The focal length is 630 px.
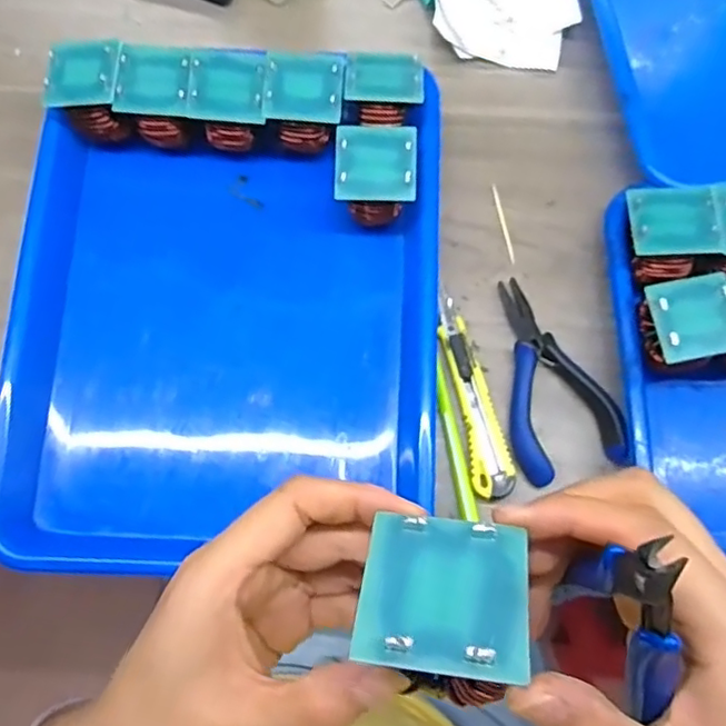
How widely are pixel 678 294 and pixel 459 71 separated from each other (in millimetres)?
224

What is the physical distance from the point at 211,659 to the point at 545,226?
1.116 feet

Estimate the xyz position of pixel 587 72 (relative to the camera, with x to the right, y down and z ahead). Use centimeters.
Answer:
(15.6, -19.9, 45.8)

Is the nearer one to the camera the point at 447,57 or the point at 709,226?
the point at 709,226

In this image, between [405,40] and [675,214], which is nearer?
[675,214]

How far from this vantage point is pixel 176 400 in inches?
15.23

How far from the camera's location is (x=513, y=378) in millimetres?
386

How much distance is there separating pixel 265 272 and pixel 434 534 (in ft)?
0.89

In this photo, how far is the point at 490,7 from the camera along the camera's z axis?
0.47m

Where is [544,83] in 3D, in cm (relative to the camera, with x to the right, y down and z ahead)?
(12.6, -19.3, 45.9)

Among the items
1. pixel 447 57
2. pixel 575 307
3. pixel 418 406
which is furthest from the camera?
pixel 447 57

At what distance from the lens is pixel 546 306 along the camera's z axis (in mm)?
405

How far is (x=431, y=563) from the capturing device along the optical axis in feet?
0.57

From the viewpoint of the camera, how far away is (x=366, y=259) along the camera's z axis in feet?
1.36

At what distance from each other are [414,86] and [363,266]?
0.360ft

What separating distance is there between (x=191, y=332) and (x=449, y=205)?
7.43 inches

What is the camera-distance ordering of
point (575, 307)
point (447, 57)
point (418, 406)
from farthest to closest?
point (447, 57), point (575, 307), point (418, 406)

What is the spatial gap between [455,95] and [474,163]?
5.7 cm

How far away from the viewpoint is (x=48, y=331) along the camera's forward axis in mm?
389

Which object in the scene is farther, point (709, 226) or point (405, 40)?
point (405, 40)

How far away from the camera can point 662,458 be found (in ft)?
1.23

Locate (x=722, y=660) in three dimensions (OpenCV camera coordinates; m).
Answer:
(0.092, 0.076, 0.156)

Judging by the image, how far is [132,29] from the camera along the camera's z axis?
18.54 inches
